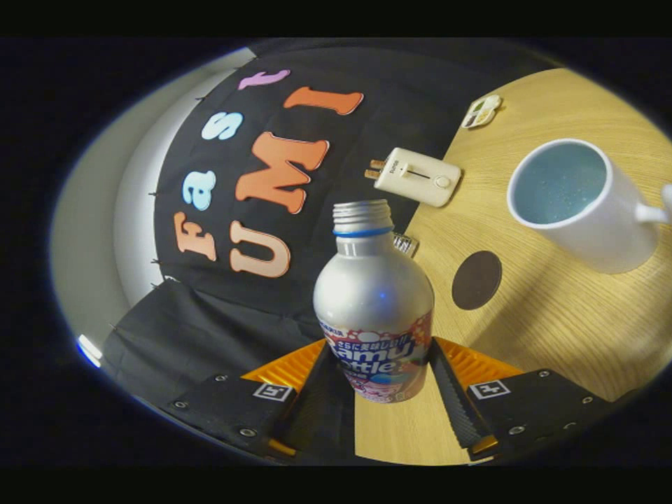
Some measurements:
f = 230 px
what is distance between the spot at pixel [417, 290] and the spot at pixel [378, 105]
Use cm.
80.5
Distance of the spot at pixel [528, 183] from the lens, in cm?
11.0
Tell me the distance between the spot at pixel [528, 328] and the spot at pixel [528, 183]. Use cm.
15.6
